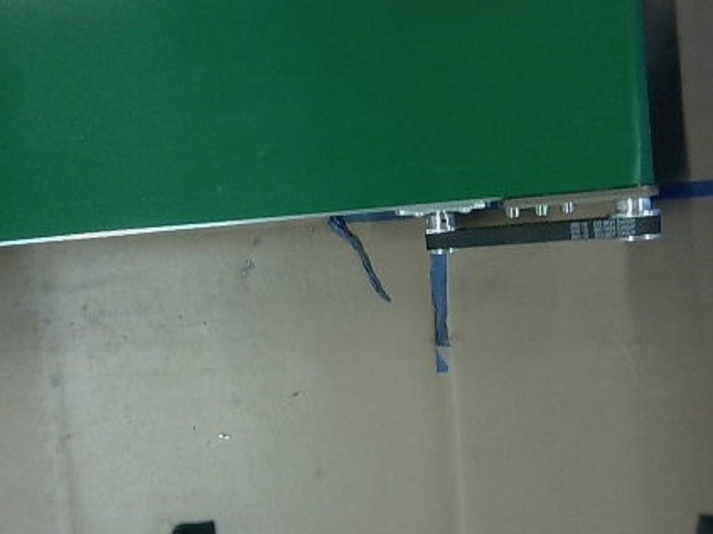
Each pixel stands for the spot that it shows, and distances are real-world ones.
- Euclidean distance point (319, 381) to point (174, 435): 3.9 in
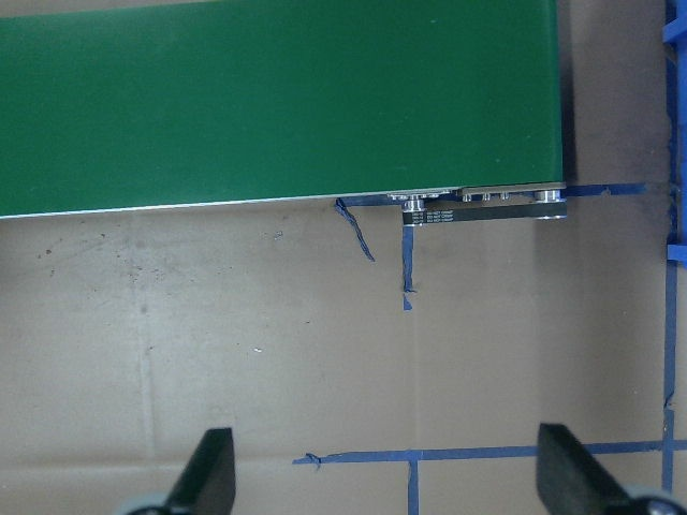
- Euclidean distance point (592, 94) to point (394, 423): 13.7 in
